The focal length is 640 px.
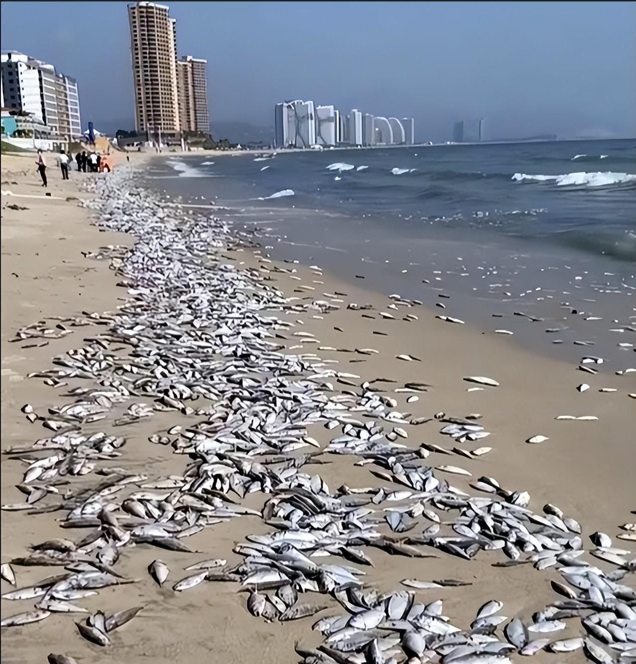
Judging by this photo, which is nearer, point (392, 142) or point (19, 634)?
point (19, 634)

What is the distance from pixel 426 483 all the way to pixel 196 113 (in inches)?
246

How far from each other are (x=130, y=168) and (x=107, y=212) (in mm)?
33200

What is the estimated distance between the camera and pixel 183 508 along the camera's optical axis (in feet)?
11.8

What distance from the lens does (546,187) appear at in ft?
85.5

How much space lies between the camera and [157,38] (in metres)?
4.98

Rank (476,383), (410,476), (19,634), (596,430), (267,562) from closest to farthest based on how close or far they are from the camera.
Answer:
1. (19,634)
2. (267,562)
3. (410,476)
4. (596,430)
5. (476,383)

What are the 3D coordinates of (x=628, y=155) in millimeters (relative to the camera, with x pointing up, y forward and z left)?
(8805, 32125, -15465)

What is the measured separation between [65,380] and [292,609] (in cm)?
333

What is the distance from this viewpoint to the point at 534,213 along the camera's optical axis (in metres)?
18.7

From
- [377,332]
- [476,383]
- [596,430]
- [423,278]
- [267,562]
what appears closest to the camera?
[267,562]

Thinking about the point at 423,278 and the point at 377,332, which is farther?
the point at 423,278

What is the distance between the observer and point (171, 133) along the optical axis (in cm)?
970

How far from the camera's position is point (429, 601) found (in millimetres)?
2984

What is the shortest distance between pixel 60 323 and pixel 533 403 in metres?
4.96

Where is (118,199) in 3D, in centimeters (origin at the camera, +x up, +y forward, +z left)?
(476, 2316, 718)

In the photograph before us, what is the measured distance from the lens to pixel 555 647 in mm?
2705

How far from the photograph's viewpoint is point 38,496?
3652mm

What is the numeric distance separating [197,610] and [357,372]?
3319 mm

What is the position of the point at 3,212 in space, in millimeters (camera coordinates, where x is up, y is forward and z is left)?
(247, 1339, 654)

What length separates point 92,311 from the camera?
301 inches

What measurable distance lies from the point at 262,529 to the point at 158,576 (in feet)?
2.00

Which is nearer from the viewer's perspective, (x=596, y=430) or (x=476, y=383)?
(x=596, y=430)
